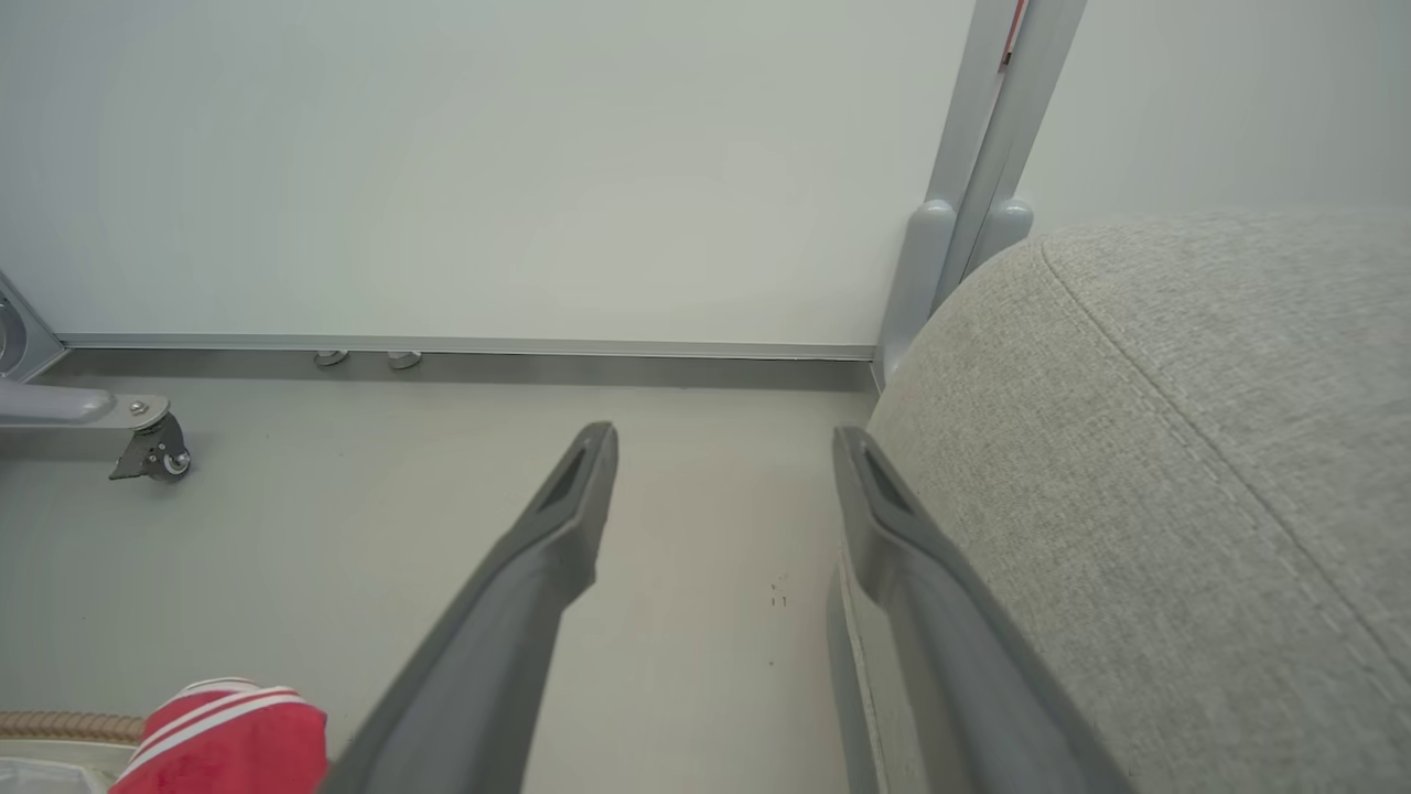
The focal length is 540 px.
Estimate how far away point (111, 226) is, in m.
0.49
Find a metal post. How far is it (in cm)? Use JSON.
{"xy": [981, 167], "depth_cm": 45.6}
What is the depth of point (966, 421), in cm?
20.7
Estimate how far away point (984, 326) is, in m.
0.22
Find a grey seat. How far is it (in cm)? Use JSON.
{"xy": [1191, 463], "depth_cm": 13.5}
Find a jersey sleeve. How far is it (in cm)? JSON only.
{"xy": [222, 729], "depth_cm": 20.3}
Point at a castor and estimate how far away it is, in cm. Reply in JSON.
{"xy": [153, 459], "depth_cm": 49.4}
